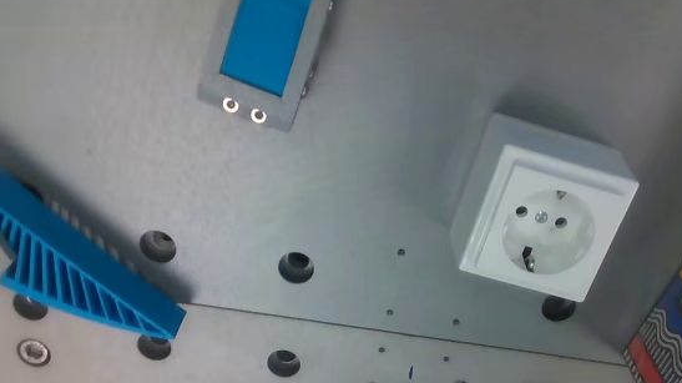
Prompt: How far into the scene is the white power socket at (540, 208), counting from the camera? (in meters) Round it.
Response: 0.33

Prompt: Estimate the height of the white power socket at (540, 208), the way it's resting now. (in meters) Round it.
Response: 0.05

